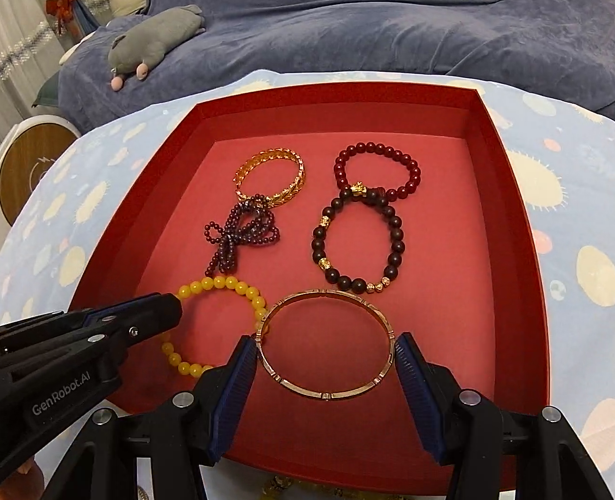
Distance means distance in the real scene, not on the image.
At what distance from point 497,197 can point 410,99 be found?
0.106 meters

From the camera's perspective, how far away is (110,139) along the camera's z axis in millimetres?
390

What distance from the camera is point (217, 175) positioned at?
24.3 cm

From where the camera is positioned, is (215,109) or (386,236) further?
(215,109)

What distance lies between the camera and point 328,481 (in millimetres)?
72

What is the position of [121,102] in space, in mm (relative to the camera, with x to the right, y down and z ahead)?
(-671, -537, 808)

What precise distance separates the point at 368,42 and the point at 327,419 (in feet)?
2.524

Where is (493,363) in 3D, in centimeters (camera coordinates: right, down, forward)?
(9.3, 5.6, 11.9)

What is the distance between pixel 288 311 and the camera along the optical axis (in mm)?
161

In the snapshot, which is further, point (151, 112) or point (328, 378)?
point (151, 112)

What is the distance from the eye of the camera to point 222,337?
16.0cm

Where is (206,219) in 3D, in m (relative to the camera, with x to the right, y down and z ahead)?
(-0.076, -0.024, 0.215)

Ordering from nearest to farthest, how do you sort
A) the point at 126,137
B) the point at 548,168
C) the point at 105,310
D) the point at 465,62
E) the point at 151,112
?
the point at 105,310, the point at 548,168, the point at 126,137, the point at 151,112, the point at 465,62

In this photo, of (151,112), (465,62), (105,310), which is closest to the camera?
(105,310)

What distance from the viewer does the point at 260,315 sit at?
15.9 cm

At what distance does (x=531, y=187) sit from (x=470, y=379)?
0.155m

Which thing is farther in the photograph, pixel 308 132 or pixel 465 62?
pixel 465 62

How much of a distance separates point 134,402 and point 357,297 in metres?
0.150

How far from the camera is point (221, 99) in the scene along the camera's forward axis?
0.764ft

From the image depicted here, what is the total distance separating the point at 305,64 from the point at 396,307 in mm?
721

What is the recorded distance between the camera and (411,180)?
18.9cm

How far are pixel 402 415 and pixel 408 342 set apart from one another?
1.77 inches

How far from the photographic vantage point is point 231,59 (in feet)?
2.266
